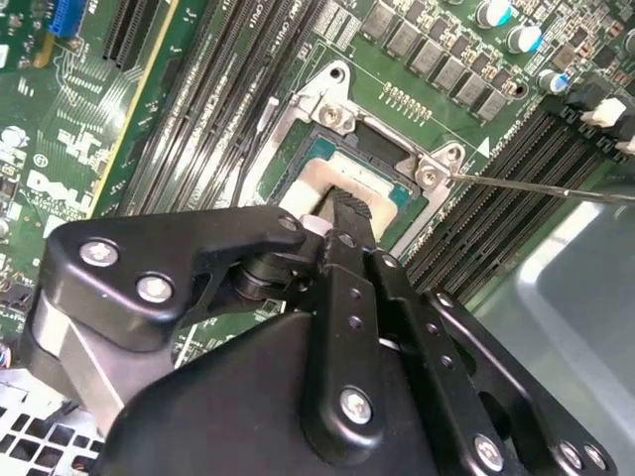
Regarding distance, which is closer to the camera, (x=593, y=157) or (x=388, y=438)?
(x=388, y=438)

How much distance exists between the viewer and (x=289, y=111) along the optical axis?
148 mm

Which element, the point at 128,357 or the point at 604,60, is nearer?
the point at 128,357

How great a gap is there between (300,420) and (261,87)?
0.117m

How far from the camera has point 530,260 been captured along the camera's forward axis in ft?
0.600

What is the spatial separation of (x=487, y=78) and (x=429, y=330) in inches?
3.98

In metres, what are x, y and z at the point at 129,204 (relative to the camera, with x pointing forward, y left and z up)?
(0.162, 0.077, 0.013)

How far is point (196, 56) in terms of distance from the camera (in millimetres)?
137

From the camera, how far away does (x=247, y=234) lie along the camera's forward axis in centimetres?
10.2

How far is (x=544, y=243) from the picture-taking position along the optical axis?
180 mm

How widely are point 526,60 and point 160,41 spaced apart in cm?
12.6

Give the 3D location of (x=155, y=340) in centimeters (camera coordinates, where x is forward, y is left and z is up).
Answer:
(6.9, 2.9, -1.9)

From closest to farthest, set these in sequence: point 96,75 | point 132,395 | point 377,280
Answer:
point 132,395 < point 377,280 < point 96,75

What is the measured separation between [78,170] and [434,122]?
0.143 metres

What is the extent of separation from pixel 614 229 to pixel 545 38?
8.1cm

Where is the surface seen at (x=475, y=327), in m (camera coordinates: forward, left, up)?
(0.116, -0.047, -0.027)

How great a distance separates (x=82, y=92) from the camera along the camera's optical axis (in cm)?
14.4

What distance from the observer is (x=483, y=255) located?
0.181 m

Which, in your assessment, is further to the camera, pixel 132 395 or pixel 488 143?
pixel 488 143

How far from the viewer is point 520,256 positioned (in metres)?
0.183

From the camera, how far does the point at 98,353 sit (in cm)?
6.6

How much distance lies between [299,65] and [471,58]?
0.063 metres

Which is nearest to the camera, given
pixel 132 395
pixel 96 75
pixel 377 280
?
pixel 132 395
